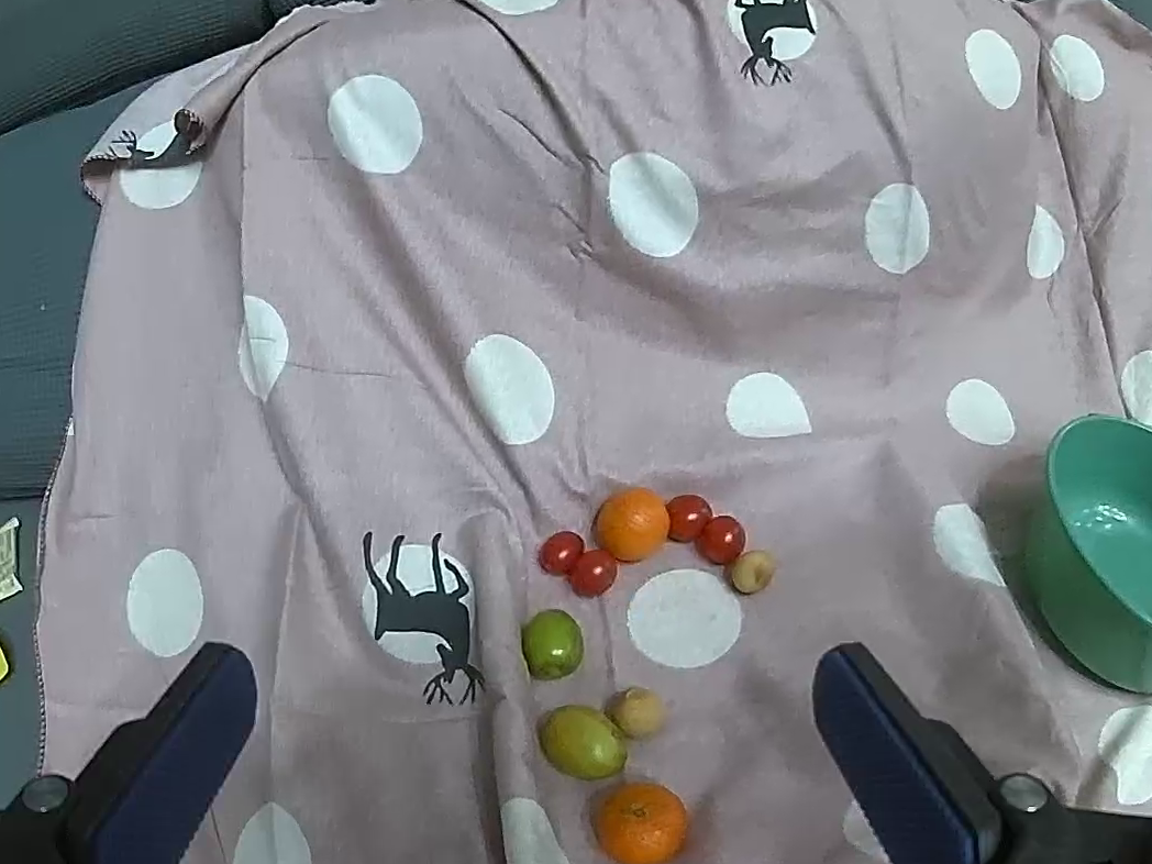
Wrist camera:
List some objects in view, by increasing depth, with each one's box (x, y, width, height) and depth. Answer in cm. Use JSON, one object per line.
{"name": "green fruit", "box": [540, 706, 87, 74], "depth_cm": 30.7}
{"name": "small beige fruit", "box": [608, 687, 59, 53], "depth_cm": 32.5}
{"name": "green fruit", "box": [521, 609, 63, 71], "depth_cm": 35.6}
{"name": "red cherry tomato", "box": [569, 547, 50, 50], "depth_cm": 40.4}
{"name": "red cherry tomato", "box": [696, 514, 50, 51], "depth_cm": 40.8}
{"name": "orange fruit", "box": [595, 488, 76, 75], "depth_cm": 41.0}
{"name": "red cherry tomato", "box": [539, 530, 46, 46], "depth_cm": 41.6}
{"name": "red cherry tomato", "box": [666, 494, 47, 48], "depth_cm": 42.2}

